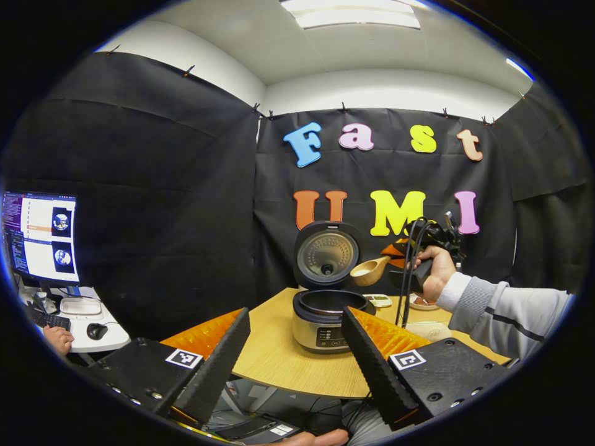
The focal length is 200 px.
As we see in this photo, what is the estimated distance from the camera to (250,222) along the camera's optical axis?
1.217 metres

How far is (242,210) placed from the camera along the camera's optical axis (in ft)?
3.825

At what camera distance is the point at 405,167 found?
1067mm

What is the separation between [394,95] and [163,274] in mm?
2184

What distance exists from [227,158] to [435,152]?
133.0 cm

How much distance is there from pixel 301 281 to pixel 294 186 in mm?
788

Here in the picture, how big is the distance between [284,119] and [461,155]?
131.3cm

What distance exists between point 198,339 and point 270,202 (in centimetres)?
116.3

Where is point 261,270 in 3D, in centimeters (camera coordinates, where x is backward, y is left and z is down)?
(-122.9, 23.6, 34.8)

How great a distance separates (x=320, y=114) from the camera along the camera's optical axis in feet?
4.013

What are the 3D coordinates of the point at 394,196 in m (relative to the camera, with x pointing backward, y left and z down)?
(-1.087, -0.588, -0.187)

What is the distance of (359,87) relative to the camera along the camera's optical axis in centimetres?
152.5

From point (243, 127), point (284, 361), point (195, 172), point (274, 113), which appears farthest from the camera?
point (274, 113)

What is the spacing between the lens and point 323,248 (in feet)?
1.977

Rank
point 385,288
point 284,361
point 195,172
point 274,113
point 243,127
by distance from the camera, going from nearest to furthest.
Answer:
point 284,361, point 195,172, point 385,288, point 243,127, point 274,113

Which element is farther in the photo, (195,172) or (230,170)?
(230,170)

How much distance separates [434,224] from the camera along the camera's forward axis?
0.347 m

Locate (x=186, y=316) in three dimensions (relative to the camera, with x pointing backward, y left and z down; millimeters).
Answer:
(-817, 595, 565)

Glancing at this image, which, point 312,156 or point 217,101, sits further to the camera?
point 312,156

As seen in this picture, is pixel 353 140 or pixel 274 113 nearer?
pixel 353 140

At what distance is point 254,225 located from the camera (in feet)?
4.043

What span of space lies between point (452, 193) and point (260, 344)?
1334 millimetres

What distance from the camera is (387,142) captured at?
43.43 inches
